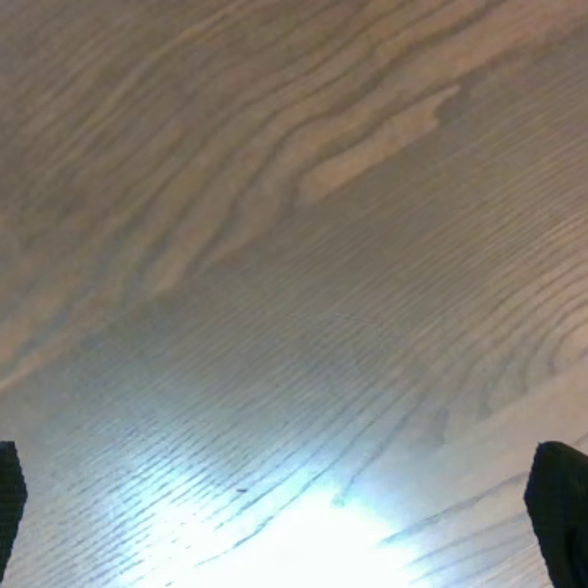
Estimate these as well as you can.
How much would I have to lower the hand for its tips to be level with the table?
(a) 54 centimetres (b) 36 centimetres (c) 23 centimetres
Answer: c
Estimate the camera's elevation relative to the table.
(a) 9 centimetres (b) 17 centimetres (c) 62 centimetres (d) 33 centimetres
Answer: d
